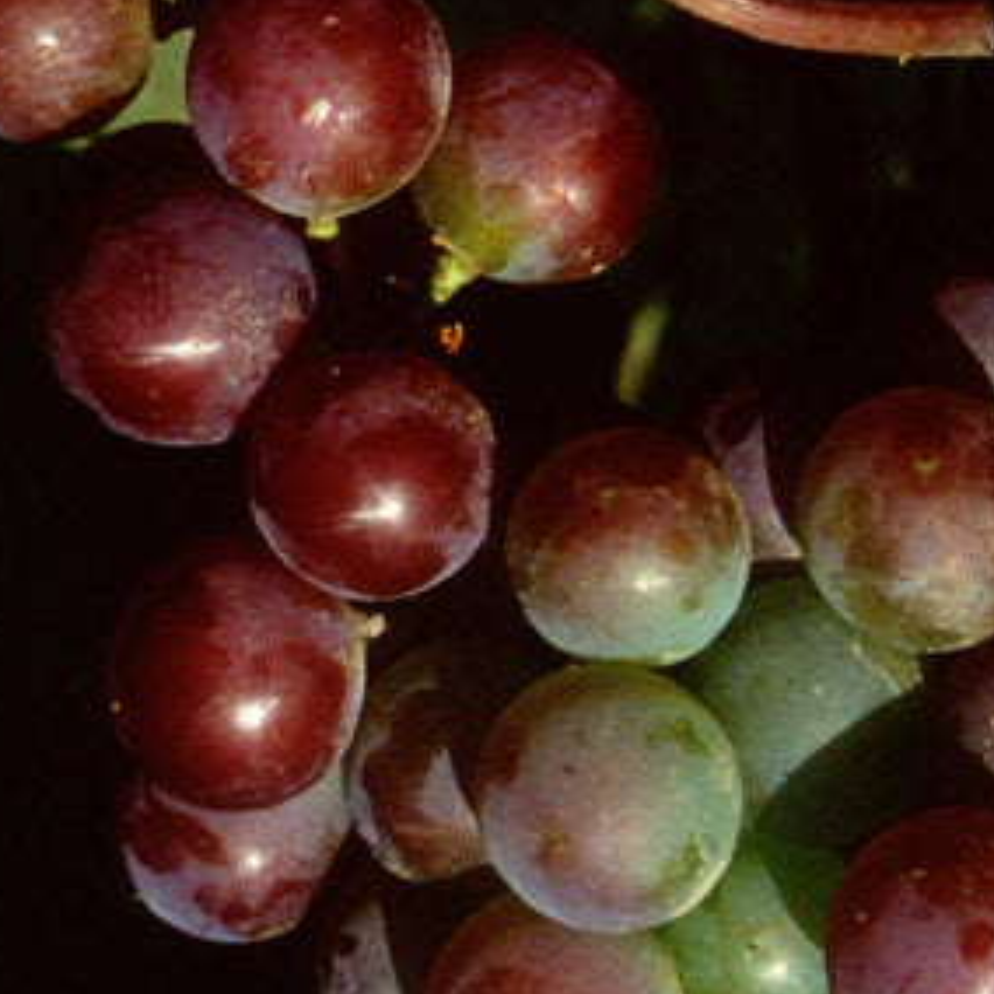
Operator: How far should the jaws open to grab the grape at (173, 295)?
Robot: 1.7 cm wide.
